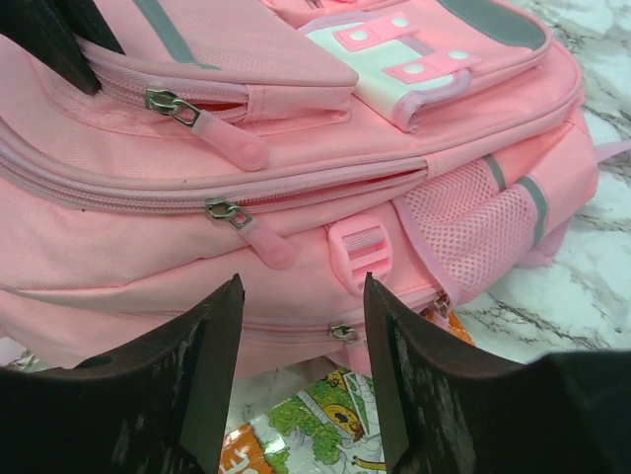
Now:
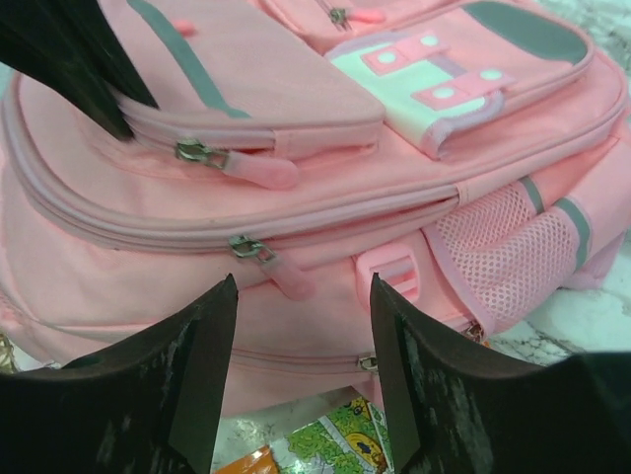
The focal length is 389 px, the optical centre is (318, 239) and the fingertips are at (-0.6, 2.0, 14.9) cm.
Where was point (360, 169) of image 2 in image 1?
[333, 136]
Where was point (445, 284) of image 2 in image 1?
[414, 256]
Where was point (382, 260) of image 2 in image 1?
[354, 229]
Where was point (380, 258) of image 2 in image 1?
[352, 227]
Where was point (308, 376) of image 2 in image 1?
[284, 346]
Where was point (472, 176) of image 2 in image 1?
[440, 150]
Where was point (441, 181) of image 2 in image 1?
[410, 153]
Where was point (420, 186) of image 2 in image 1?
[391, 156]
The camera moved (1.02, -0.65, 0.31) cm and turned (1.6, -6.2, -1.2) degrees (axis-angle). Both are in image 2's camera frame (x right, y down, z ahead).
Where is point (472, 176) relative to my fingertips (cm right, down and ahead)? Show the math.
In image 1: (440, 150)
Lens distortion: small
Without the rotation = (440, 150) rotated by (-1.6, 6.2, 1.2) degrees = (489, 161)
Parallax in x = 489 - 472 = 17 px
Pixels from centre = 489 - 318 = 171 px
Depth = (focal length * move right - pixels from centre * move ahead) / parallax = (389 * 1.02 - 171 * 0.31) / 17 = (396.78 - 53.01) / 17 = 343.77 / 17 = 20.2 cm
Right of the camera = (x - centre x) * depth / focal length = (472 - 318) * 20.2 / 389 = 8.0 cm
Down from the camera = (y - centre y) * depth / focal length = (176 - 239) * 20.2 / 389 = -3.3 cm
From the fingertips = (right, down, depth) - fingertips = (8.0, -3.3, 20.2) - (-0.6, 2.0, 14.9) = (8.6, -5.3, 5.3) cm
If I closed now, would that point be between the fingertips? no
